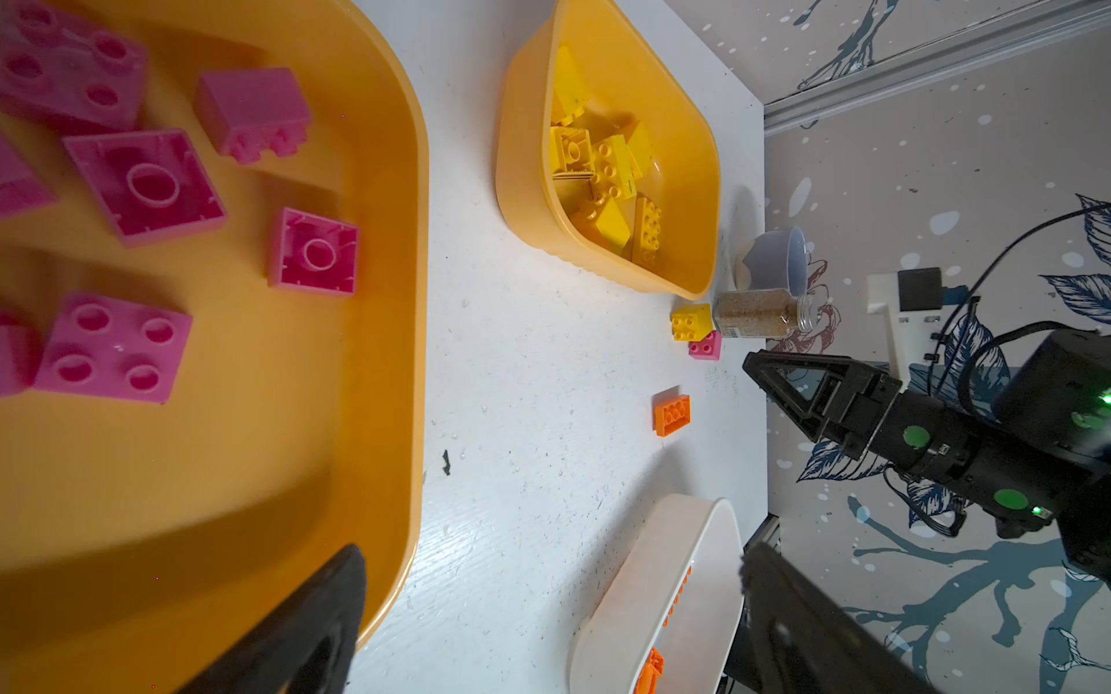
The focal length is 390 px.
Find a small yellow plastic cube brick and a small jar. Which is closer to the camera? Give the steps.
Small yellow plastic cube brick: pixel (611, 181), depth ≈ 33.2 cm
Small jar: pixel (758, 312), depth ≈ 50.7 cm
Depths: 33.2 < 50.7
Answer: small yellow plastic cube brick
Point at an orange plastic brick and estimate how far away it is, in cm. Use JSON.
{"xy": [673, 413], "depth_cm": 44.2}
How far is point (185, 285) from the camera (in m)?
0.161
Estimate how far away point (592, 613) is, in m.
0.362
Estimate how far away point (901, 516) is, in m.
0.644
